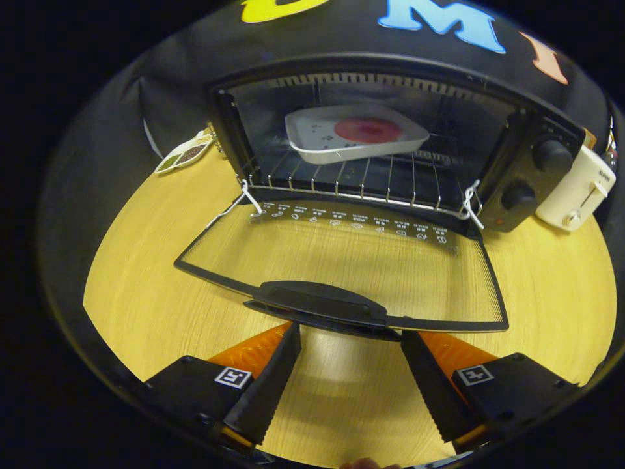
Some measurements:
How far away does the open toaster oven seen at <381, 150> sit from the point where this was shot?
Close to 0.194 metres.
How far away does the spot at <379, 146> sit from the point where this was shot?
Close to 0.191 metres.
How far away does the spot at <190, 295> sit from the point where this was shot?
Close to 0.185 metres.
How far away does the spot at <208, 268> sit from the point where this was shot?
Close to 0.200 metres.
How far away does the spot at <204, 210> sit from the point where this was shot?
Close to 0.265 metres.
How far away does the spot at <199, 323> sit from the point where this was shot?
Close to 0.163 metres.
